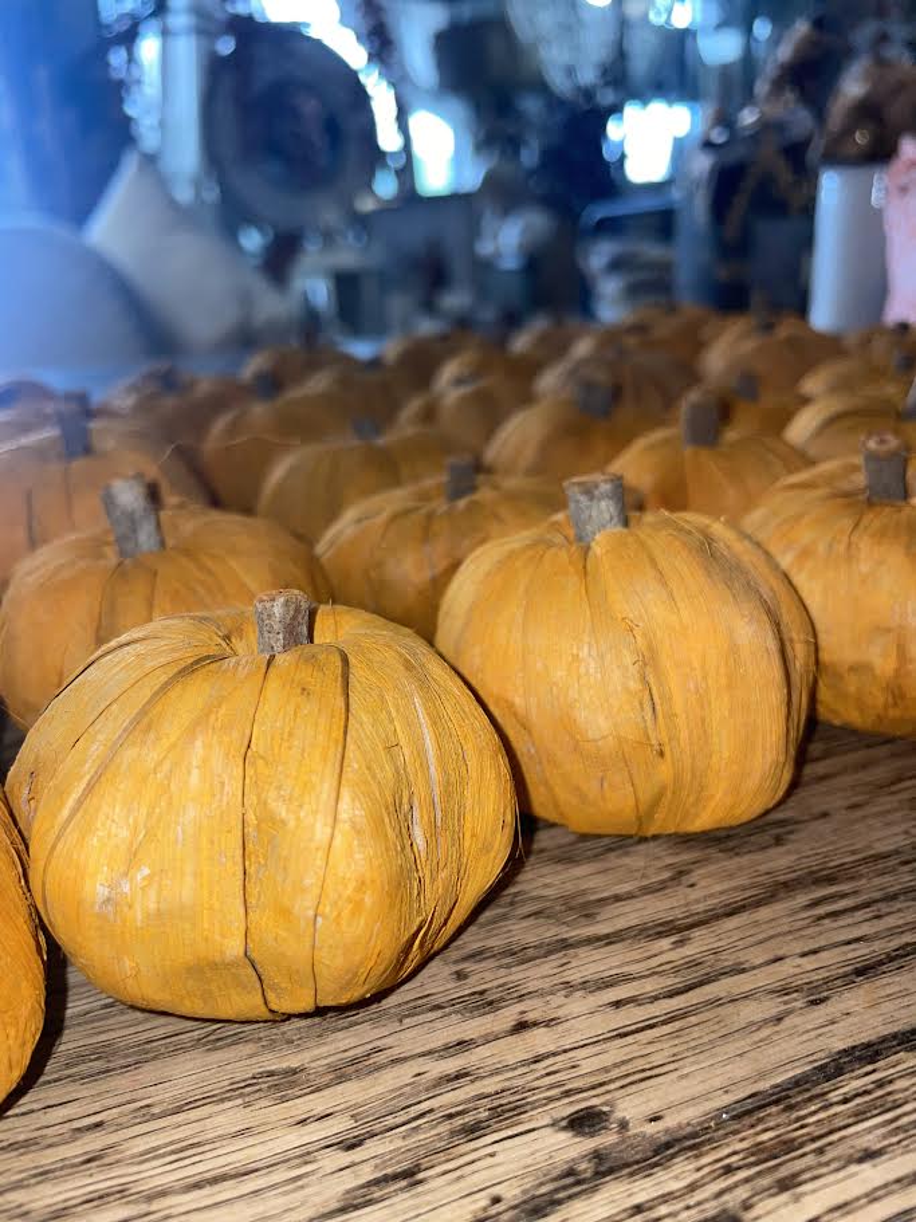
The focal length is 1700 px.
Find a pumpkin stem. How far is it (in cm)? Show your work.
Position in the image: (132, 517)
Opposite edges: (121, 479), (142, 551)
Apparent span = sqrt((142 - 121)^2 + (551 - 479)^2) = 75 px
Physical span ≈ 1.5 cm
Distance from the camera = focal length * physical span / apparent span = 1700 * 1.5 / 75 = 34.0 cm
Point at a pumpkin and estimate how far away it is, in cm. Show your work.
Position in the image: (263, 809)
Opposite edges: (30, 841), (508, 777)
Apparent span = sqrt((508 - 30)^2 + (841 - 777)^2) = 482 px
Physical span ≈ 8.0 cm
Distance from the camera = focal length * physical span / apparent span = 1700 * 8.0 / 482 = 28.2 cm
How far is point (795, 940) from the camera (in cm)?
29.6
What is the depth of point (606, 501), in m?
0.323
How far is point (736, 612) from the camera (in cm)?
31.3
